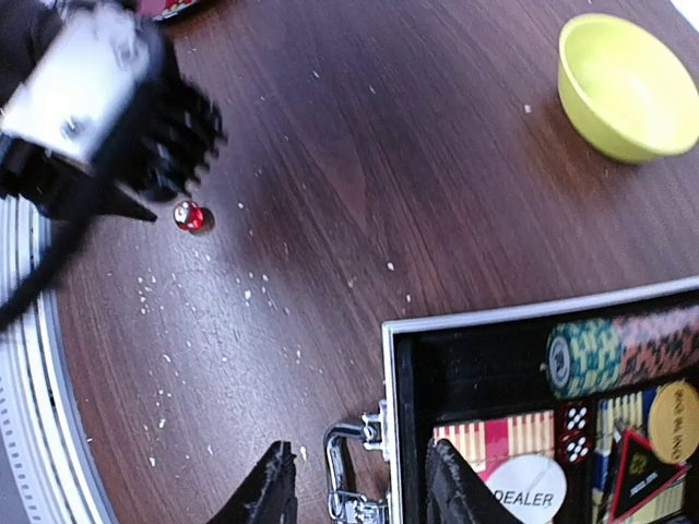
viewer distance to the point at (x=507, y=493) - 15 cm
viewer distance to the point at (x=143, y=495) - 21 cm
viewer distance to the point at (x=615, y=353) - 15 cm
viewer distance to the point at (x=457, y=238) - 22 cm
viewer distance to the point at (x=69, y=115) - 9 cm
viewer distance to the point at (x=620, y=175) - 21 cm
